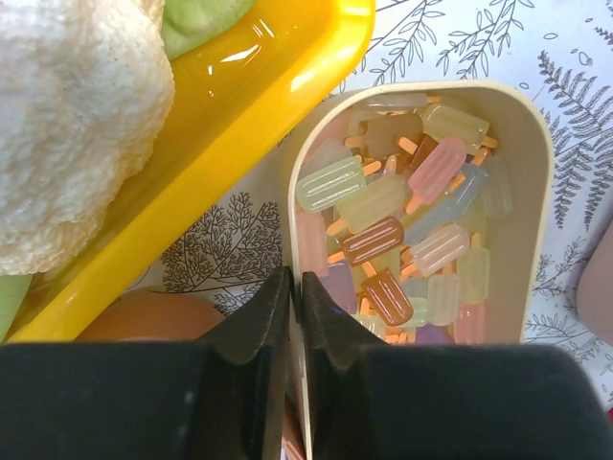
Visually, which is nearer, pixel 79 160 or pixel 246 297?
pixel 79 160

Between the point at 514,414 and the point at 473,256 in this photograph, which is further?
the point at 473,256

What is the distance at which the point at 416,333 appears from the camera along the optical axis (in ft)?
0.603

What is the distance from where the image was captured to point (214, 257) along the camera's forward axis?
173 millimetres

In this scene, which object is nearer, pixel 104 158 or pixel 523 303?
pixel 104 158

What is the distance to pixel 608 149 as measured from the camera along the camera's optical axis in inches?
7.59

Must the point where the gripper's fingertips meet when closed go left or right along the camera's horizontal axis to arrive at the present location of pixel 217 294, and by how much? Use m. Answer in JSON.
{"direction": "left", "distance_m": 0.037}

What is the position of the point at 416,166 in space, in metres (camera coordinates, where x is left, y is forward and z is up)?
(-0.048, 0.154, 0.028)

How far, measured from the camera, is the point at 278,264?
0.180 m

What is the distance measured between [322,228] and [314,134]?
4.4 centimetres

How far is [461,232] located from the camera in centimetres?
16.8

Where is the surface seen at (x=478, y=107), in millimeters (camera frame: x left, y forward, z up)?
(-72, 150, 51)

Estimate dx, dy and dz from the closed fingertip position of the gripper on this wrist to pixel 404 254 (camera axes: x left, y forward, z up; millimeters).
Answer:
(-48, 17, 9)

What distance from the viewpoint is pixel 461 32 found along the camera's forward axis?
16.0cm

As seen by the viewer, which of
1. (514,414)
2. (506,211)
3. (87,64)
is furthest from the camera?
(506,211)

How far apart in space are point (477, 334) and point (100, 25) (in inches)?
7.66

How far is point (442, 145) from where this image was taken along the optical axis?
0.152 m

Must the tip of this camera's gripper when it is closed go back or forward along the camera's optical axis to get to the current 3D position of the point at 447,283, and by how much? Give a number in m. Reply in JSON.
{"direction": "forward", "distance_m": 0.026}

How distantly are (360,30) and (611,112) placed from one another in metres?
0.169

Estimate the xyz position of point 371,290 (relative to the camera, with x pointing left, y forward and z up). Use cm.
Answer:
(-3.2, 16.8, -2.6)

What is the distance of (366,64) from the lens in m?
0.157

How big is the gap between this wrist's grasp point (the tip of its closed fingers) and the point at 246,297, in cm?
4.3

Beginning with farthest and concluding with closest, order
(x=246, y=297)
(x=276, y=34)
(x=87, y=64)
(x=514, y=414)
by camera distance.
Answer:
(x=246, y=297)
(x=276, y=34)
(x=87, y=64)
(x=514, y=414)

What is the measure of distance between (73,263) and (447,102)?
0.488ft

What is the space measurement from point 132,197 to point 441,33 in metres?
0.141

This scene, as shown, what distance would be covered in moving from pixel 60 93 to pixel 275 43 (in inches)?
3.20

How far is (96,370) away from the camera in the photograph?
3.2 centimetres
